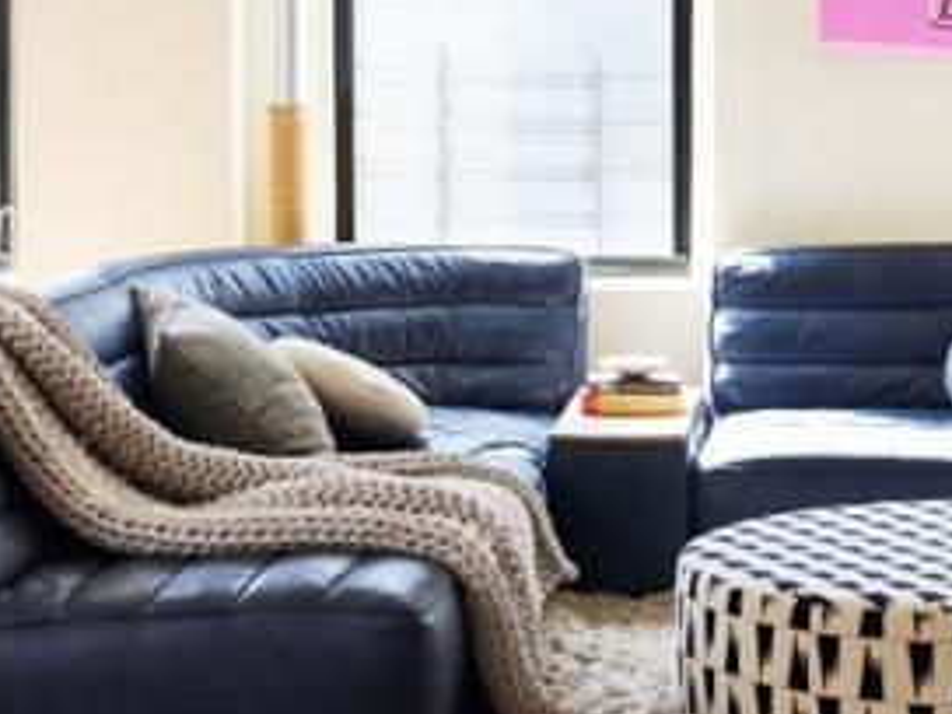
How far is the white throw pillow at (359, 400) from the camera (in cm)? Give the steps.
Endpoints: (271, 343), (428, 421)
Real span: about 38.6 cm
Apparent span = sqrt((428 - 271)^2 + (421 - 343)^2) = 175 px
Focal length: about 2670 px
Distance = focal length * real span / apparent span = 2670 * 38.6 / 175 = 588.9 cm
